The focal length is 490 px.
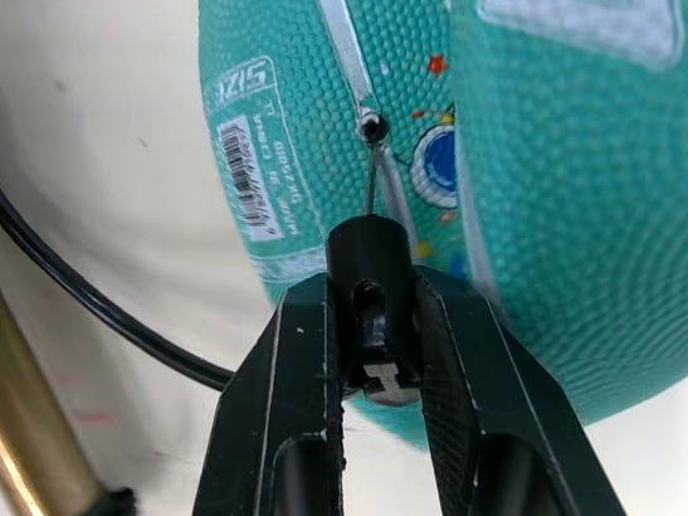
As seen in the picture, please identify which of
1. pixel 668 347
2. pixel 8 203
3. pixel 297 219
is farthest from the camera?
pixel 8 203

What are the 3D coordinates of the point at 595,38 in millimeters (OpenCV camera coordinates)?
(34, -29, 67)

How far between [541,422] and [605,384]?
1.56 inches

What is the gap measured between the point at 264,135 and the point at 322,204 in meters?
0.020

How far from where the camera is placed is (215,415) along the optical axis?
2.52 inches

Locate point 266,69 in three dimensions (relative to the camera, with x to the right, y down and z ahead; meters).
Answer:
(-0.017, -0.041, 0.107)

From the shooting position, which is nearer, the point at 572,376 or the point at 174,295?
the point at 572,376

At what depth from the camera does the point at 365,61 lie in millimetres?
102

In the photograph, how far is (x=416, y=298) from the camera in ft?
0.298

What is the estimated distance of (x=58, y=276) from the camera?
0.555 ft

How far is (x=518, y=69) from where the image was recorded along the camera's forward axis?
2.77 inches

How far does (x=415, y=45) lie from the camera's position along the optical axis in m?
0.102

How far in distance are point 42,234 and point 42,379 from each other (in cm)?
5.4

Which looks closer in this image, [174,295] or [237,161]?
[237,161]

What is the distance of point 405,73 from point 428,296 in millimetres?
48

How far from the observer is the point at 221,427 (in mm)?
62

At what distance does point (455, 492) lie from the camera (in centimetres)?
6.8

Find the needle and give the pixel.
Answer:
[371,184]
